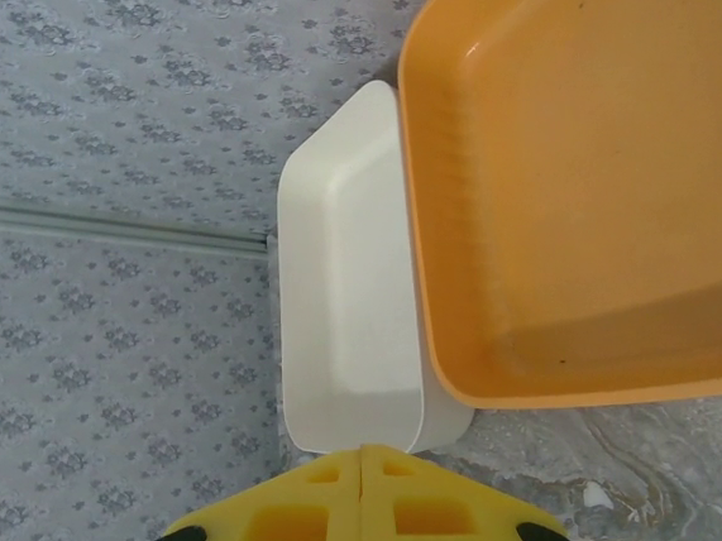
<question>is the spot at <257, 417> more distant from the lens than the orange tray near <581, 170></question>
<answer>yes</answer>
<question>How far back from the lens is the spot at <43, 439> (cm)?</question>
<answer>about 65.4 centimetres</answer>
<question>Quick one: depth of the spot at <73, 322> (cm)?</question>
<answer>about 72.3 centimetres</answer>
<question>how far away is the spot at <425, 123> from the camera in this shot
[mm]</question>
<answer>about 456 millimetres</answer>
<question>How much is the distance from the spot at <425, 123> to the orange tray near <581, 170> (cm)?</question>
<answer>about 14.7 centimetres</answer>
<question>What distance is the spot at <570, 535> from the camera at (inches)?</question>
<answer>about 14.1 inches</answer>
